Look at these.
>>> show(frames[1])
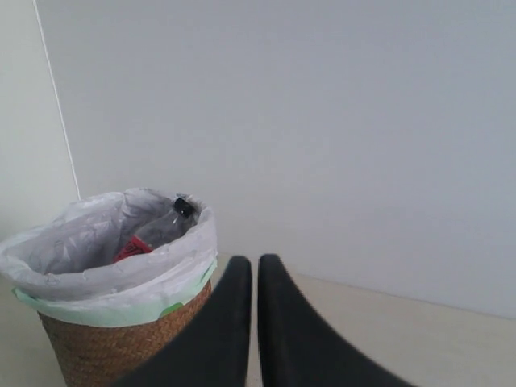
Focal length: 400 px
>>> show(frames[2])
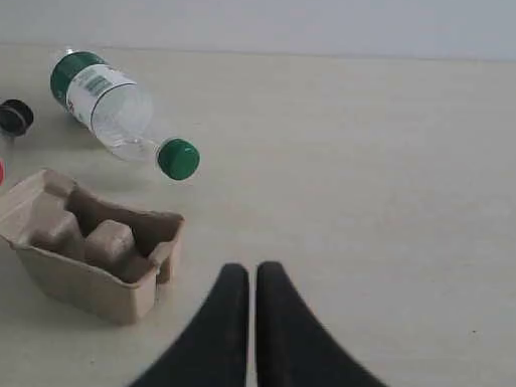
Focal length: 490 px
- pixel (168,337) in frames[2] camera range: 12.2 inches
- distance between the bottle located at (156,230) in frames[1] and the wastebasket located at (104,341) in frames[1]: 6.7 inches
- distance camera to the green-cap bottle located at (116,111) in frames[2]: 17.6 inches
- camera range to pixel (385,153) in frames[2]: 19.0 inches
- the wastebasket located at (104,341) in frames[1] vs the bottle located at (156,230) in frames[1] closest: The wastebasket
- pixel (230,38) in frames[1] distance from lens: 28.5 inches
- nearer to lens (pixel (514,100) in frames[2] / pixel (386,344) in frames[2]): Pixel (386,344) in frames[2]
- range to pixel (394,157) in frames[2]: 18.7 inches
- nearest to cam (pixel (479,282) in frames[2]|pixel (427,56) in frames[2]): Pixel (479,282) in frames[2]
